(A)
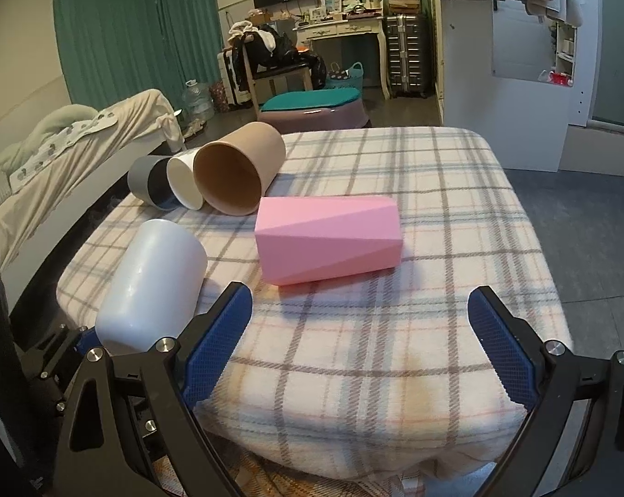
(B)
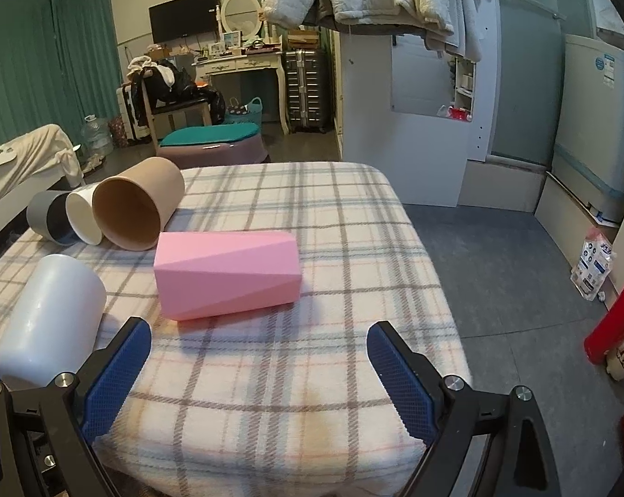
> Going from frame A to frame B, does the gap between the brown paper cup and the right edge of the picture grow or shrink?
grow
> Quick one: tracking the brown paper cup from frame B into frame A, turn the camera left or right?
right
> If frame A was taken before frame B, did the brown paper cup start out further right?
yes
